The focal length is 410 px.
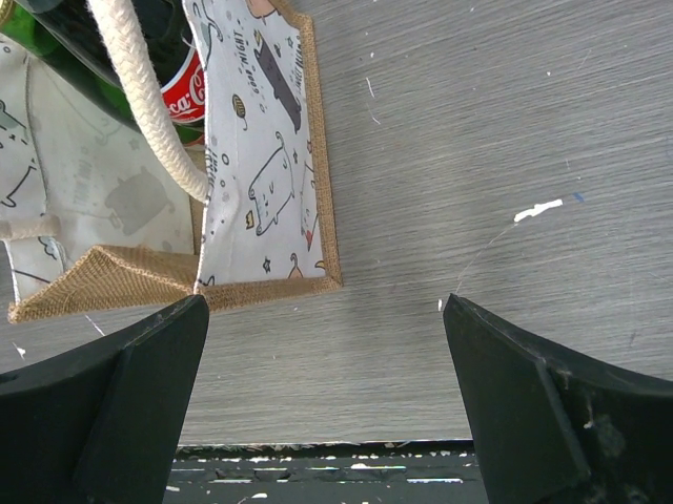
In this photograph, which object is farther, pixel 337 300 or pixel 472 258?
pixel 337 300

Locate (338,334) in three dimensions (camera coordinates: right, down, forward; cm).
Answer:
(0.6, 6.1, 32.2)

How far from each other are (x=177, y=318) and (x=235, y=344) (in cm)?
23.8

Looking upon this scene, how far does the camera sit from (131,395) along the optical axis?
9.4 centimetres

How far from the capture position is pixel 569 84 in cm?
27.4

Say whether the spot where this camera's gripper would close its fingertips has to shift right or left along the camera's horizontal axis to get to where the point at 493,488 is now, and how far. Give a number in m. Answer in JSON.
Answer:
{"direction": "right", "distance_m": 0.045}

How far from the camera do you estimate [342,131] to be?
323 millimetres

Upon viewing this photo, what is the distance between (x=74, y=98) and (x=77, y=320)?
228 millimetres

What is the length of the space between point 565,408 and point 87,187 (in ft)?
0.95

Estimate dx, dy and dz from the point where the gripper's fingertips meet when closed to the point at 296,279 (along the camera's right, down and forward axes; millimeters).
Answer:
(-20, -3, 112)

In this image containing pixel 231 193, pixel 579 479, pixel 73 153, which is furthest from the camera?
pixel 73 153

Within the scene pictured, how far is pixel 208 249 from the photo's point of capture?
17.5cm

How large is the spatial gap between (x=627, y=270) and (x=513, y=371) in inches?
8.85

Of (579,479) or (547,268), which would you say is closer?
(579,479)

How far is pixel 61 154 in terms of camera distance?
0.26 metres

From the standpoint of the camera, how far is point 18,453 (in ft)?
0.20

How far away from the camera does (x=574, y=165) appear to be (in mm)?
273

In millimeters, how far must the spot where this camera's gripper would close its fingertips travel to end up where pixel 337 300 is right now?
174

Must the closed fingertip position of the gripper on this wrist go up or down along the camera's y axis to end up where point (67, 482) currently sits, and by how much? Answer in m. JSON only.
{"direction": "down", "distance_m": 0.023}

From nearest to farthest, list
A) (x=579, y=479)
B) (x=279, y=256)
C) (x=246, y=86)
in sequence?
1. (x=579, y=479)
2. (x=246, y=86)
3. (x=279, y=256)

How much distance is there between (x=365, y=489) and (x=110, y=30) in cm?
32.4

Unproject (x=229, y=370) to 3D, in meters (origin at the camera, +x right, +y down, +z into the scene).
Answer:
(-0.086, 0.097, 0.351)

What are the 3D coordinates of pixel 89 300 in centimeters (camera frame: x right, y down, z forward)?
(-12.6, 2.3, 21.5)

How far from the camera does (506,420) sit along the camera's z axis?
99 millimetres

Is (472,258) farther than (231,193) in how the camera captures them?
Yes

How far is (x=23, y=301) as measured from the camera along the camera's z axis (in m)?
0.21

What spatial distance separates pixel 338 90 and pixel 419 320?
0.619 feet
